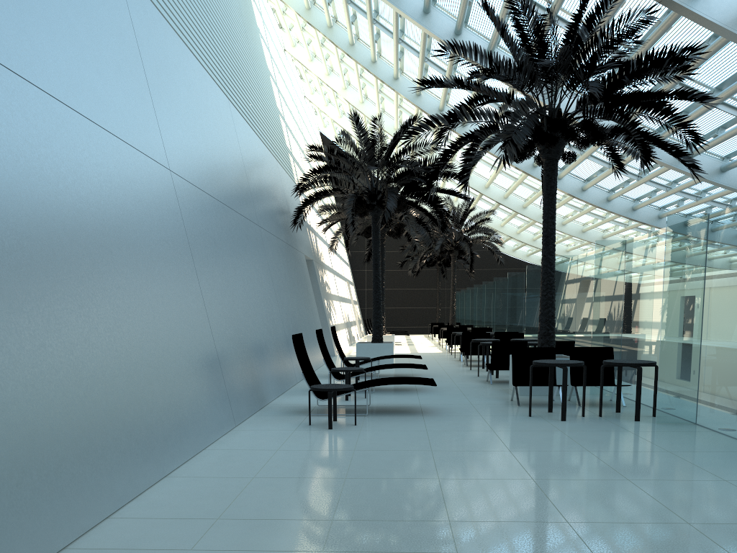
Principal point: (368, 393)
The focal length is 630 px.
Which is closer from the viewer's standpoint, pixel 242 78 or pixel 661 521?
pixel 661 521

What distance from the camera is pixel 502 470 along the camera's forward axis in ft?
19.0

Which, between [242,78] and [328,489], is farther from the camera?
[242,78]

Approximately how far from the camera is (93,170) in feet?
18.2

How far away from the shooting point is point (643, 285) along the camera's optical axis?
986 centimetres

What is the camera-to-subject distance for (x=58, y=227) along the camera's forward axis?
186 inches

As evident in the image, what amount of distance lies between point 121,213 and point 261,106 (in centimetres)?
1240

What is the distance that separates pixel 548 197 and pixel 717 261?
411cm

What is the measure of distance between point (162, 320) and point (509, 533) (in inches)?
162

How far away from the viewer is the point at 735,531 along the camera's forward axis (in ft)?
13.7

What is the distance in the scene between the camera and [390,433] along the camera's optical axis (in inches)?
300

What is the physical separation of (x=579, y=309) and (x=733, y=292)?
6.12m

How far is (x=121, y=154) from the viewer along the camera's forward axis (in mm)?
6292

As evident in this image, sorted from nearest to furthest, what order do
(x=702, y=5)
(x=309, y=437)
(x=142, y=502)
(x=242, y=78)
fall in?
(x=142, y=502), (x=309, y=437), (x=702, y=5), (x=242, y=78)

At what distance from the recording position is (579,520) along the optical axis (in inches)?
173

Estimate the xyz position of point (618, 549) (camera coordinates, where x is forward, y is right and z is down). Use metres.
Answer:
(3.87, 1.54, 0.96)

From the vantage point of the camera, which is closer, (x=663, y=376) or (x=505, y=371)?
(x=663, y=376)

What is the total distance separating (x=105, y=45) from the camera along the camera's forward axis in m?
6.50

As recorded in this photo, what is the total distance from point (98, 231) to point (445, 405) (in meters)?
5.95

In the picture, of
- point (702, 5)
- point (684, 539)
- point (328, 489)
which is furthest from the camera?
point (702, 5)

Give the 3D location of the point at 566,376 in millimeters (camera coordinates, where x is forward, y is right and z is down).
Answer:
(8319, 2629, -227)

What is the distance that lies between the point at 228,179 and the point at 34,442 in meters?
8.06

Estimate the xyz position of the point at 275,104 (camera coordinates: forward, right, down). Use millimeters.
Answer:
(19937, -2961, -9164)
